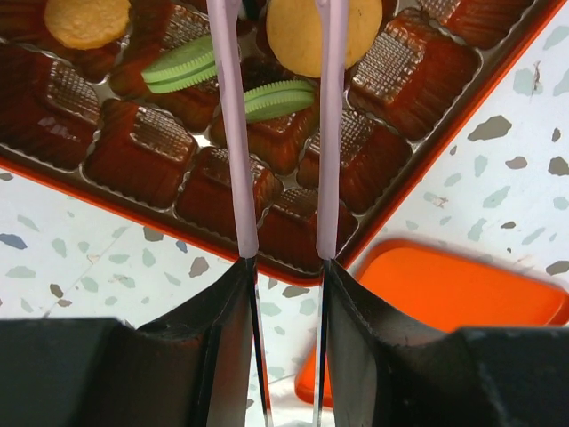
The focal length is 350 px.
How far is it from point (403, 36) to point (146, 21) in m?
0.122

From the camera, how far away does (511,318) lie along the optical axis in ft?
0.959

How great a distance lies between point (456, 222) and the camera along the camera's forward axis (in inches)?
9.49

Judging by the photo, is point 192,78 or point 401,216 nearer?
point 192,78

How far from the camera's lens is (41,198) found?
0.217m

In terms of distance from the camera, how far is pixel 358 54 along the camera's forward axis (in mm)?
139

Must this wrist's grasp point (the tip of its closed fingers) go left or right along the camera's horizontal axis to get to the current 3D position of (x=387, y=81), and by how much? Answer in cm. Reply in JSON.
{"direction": "right", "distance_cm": 5.3}

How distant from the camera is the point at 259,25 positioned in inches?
5.33

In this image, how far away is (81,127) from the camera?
182 millimetres

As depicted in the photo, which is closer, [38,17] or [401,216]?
[38,17]

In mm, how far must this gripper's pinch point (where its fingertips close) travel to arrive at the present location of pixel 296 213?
81

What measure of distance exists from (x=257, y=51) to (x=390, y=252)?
161 millimetres

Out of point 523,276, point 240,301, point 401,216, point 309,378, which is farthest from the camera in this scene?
point 309,378

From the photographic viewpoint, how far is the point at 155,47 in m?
0.160

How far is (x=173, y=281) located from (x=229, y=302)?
18.3 centimetres

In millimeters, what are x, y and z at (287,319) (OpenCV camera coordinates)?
(-3, 82, 284)

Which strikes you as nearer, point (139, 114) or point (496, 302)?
point (139, 114)

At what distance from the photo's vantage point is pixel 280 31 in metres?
0.131

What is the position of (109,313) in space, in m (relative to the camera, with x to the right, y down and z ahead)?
(-0.142, 0.074, 0.272)

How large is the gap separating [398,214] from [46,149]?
0.202 metres

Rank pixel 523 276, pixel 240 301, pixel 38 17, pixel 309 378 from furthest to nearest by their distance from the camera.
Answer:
pixel 309 378, pixel 523 276, pixel 38 17, pixel 240 301

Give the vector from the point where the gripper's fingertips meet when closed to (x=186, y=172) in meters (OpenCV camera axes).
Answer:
(-0.050, -0.041, 0.020)

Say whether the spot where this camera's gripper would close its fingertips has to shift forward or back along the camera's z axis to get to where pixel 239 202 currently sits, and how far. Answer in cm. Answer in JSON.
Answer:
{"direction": "back", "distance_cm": 4.3}

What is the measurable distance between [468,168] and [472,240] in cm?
5.9

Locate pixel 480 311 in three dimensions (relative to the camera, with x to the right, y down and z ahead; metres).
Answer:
(0.155, 0.076, 0.285)

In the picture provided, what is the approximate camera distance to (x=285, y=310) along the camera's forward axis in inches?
10.94

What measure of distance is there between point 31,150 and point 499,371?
0.185 metres
